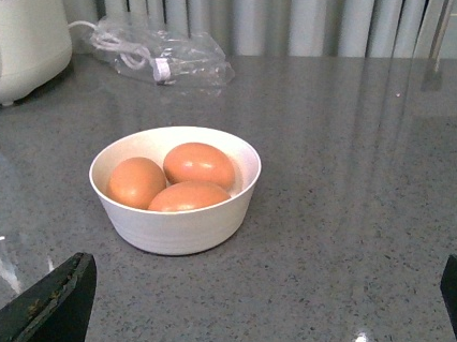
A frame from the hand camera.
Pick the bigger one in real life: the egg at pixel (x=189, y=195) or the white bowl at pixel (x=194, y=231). the white bowl
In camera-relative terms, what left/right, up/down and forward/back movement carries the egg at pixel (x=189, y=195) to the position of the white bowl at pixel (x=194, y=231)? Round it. 0 centimetres right, 2 centimetres down, 1 centimetre back
